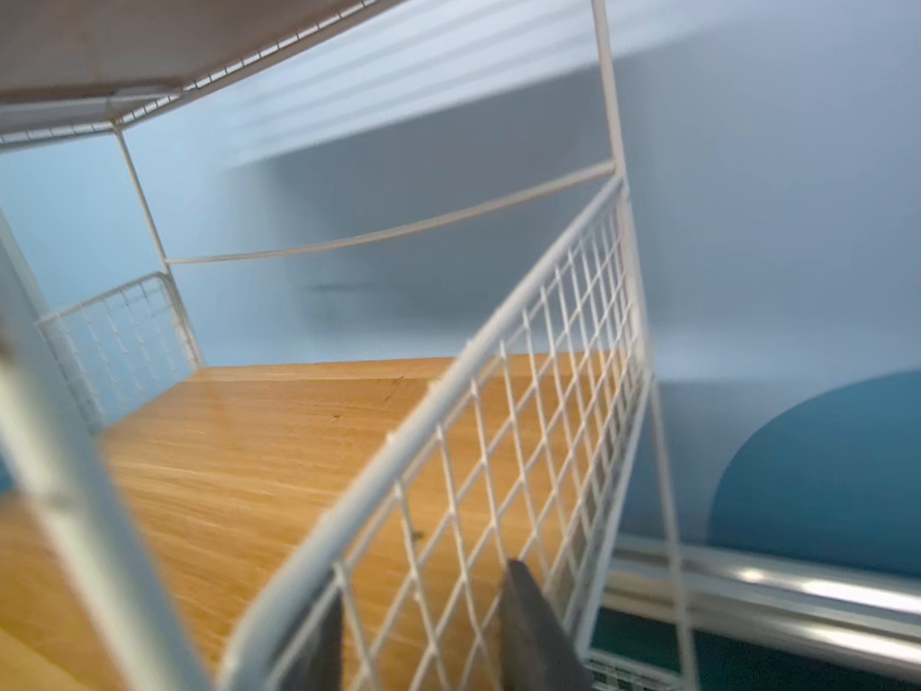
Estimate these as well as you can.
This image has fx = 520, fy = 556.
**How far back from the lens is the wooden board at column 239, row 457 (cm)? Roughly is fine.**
24

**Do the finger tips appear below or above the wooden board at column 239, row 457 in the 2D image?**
below

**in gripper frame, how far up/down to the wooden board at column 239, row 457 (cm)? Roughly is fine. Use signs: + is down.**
8

